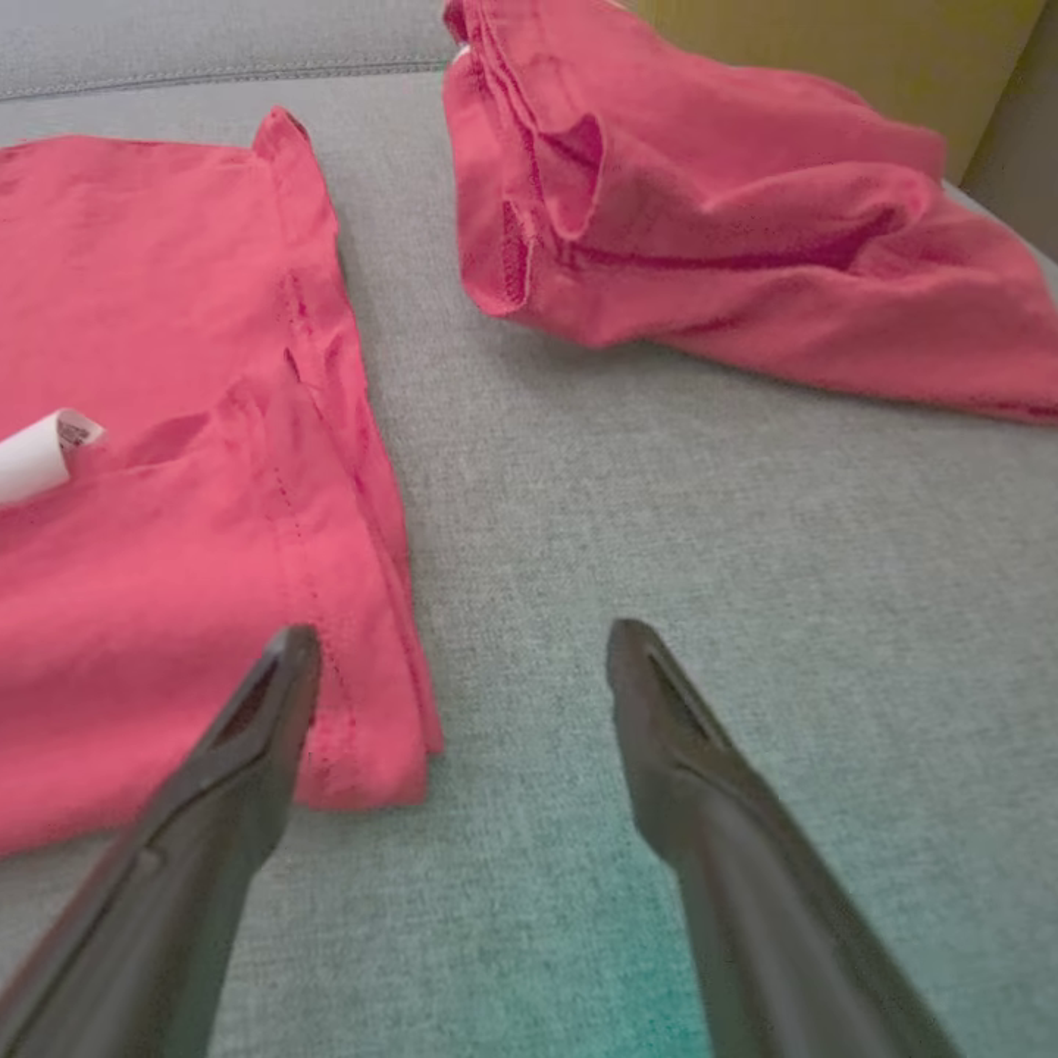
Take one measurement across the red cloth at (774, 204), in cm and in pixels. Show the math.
Actual size ≈ 15.3 cm
Opposite edges: (452, 147), (1028, 250)
Size in the image = √((1028 − 452)² + (250 − 147)²) = 585 px
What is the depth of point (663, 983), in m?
0.110
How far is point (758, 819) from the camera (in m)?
0.072
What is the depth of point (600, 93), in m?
0.188
